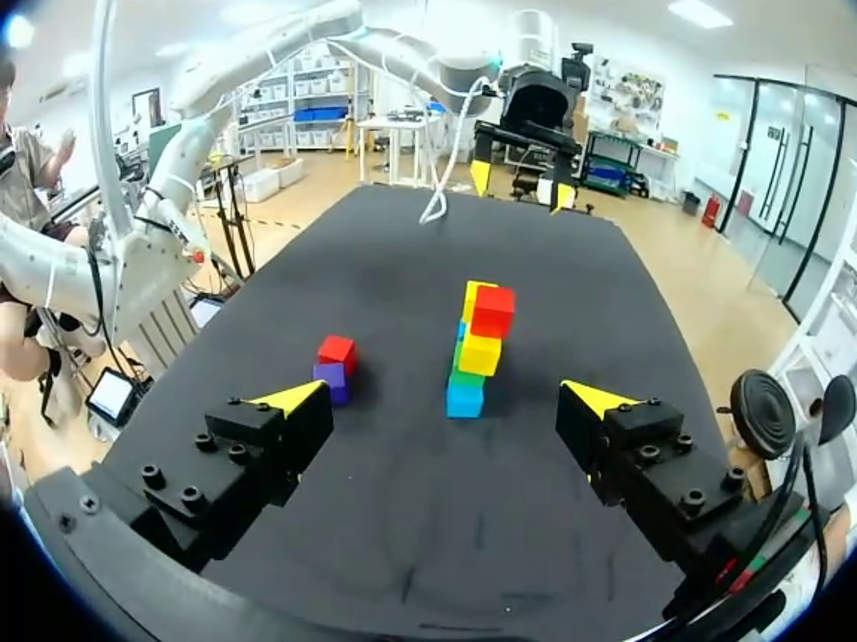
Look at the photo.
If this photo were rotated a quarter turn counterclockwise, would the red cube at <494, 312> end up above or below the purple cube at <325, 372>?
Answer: above
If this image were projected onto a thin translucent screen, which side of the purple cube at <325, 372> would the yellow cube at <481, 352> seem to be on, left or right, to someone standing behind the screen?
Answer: left
